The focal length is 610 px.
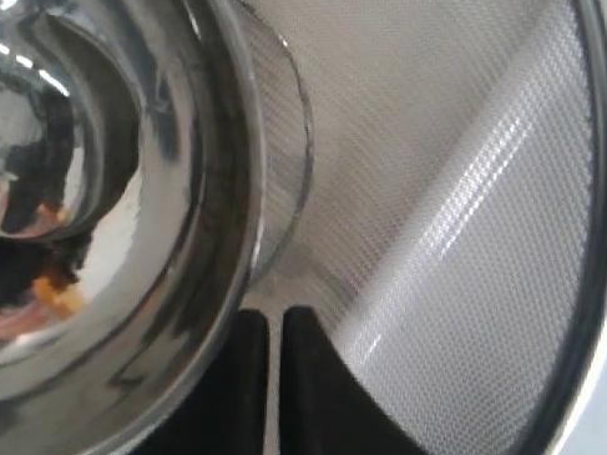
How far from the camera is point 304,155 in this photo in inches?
7.10

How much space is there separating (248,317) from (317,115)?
0.083m

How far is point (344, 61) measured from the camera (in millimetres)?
172

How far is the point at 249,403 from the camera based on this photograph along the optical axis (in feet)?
0.274

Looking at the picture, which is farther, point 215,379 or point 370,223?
point 370,223

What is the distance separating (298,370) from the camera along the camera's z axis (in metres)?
0.092

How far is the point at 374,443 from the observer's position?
76 millimetres

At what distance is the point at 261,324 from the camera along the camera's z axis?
108 mm

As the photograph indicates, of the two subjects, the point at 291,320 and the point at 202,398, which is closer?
the point at 202,398

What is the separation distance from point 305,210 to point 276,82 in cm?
3.9

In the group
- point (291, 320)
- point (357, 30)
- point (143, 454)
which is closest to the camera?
point (143, 454)

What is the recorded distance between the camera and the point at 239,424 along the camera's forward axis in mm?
78

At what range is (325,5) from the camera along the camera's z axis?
0.547ft

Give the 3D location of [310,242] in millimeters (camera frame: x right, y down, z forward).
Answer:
(2, 5, 188)

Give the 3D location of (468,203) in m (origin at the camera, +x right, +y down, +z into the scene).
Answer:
(0.050, -0.007, 0.190)

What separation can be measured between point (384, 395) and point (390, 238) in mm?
56
